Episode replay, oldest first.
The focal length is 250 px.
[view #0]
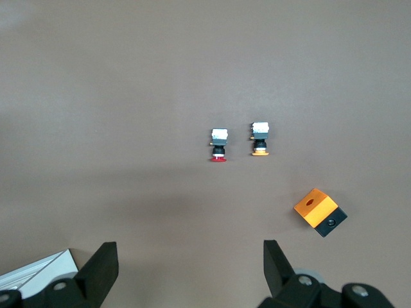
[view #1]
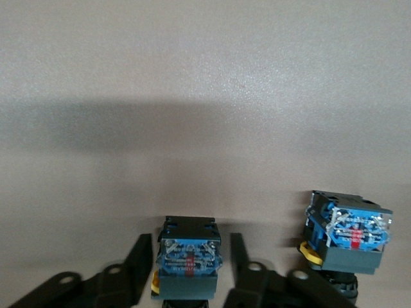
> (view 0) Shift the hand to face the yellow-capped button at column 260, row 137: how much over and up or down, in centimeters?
13.6 cm right and 5.2 cm up, roughly.
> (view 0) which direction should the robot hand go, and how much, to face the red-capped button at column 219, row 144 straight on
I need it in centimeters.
Jog 4.3 cm right and 3.7 cm up.
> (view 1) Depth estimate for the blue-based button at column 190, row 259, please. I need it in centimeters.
Looks like 13.6 cm.
